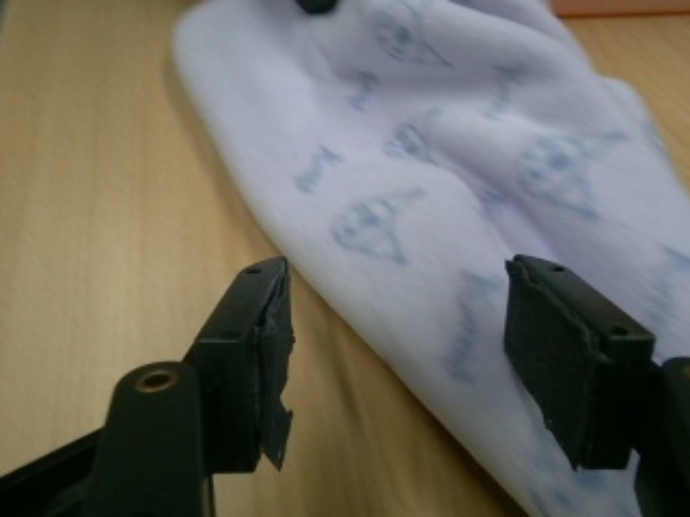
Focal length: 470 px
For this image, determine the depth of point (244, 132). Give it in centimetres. 16.9 centimetres
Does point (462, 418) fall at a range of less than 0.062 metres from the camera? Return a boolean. False
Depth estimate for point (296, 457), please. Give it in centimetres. 12.3 centimetres
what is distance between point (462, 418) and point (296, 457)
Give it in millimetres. 47 millimetres
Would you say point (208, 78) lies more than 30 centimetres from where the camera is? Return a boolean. False
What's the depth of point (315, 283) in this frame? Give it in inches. 5.3 inches
